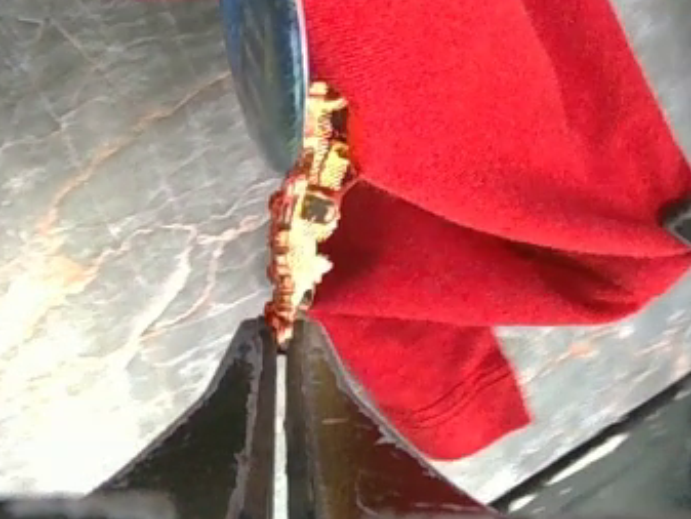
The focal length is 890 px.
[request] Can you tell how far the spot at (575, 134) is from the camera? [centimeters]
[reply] Around 19.4 cm.
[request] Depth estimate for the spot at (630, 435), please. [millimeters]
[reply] Roughly 374 mm.
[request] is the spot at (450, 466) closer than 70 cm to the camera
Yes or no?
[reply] yes
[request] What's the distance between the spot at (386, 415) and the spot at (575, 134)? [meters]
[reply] It's about 0.108 m.
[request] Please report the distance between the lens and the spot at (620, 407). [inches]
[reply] Close to 14.4 in.
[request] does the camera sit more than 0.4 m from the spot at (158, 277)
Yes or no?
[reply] no
